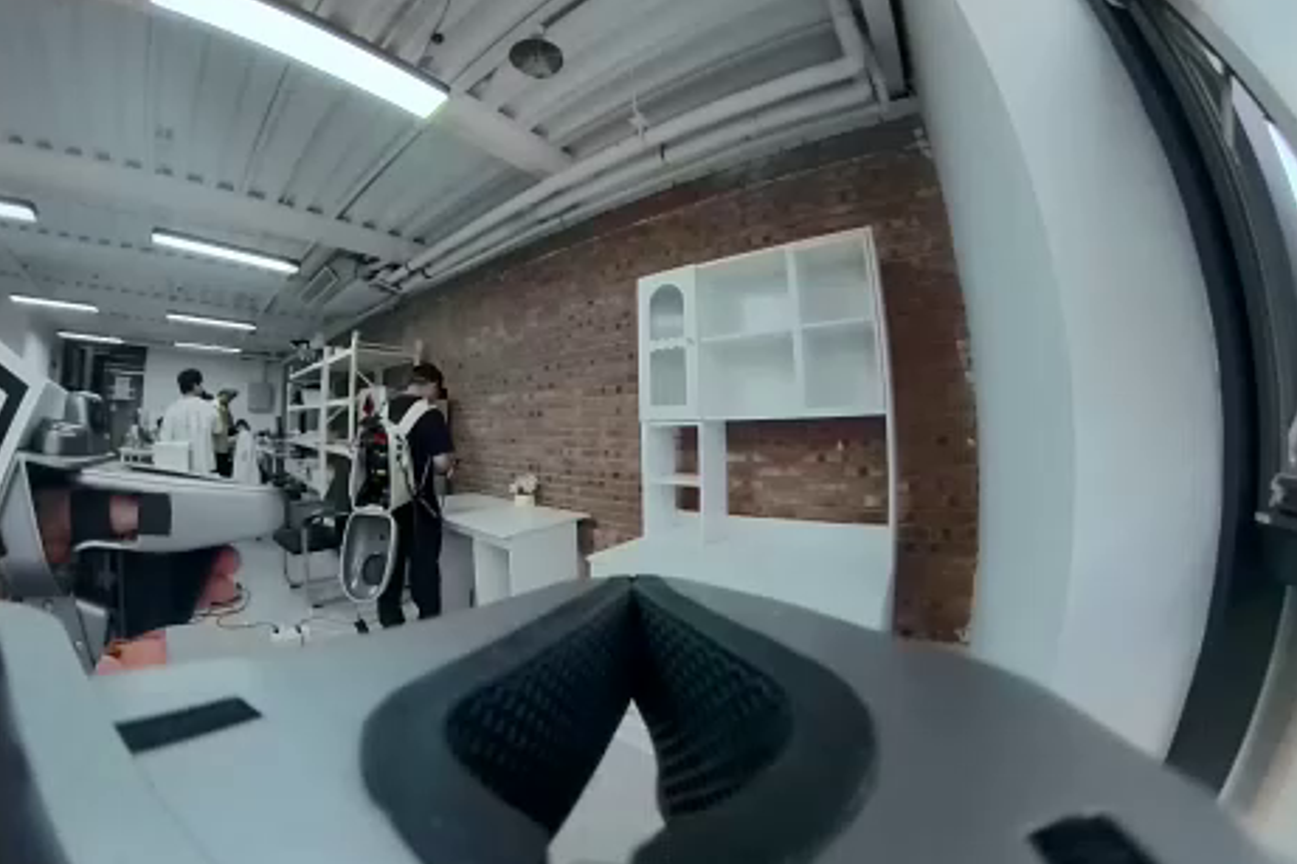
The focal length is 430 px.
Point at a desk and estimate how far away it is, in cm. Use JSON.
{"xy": [766, 558], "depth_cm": 139.2}
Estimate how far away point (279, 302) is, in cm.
424.0
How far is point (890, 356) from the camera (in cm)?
152.9
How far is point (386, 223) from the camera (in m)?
3.044
